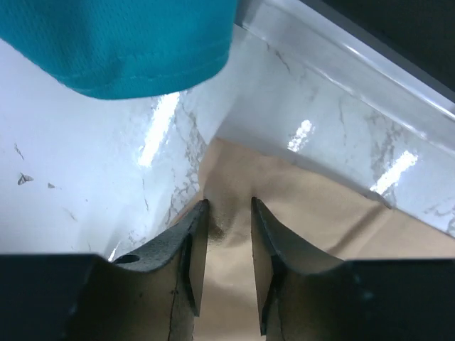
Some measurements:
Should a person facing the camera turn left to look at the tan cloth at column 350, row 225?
yes
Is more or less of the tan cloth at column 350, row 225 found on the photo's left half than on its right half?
less
